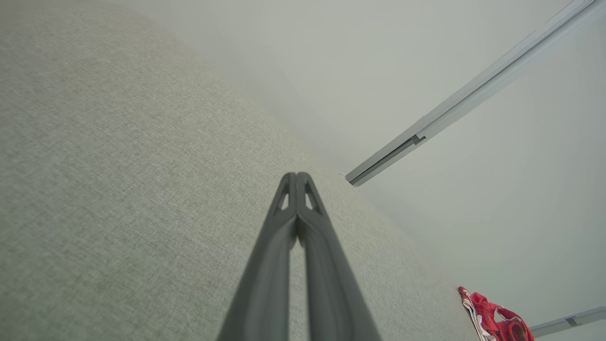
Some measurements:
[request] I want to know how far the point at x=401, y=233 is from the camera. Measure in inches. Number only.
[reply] 19.2
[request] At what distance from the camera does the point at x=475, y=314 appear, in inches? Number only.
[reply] 18.0
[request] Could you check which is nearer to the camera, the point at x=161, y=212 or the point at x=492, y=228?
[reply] point at x=161, y=212
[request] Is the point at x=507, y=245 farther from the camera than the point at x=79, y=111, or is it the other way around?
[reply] point at x=507, y=245
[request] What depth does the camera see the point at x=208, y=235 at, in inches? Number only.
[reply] 7.7
